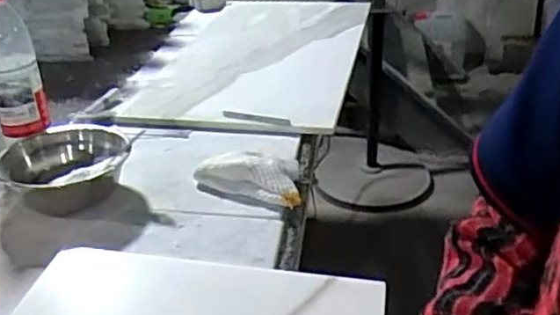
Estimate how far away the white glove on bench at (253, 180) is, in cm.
71.4
